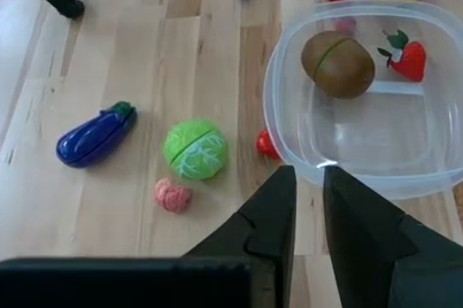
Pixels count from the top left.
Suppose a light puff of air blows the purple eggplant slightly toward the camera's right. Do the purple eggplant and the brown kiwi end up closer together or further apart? closer together
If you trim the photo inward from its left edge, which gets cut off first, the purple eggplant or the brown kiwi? the purple eggplant
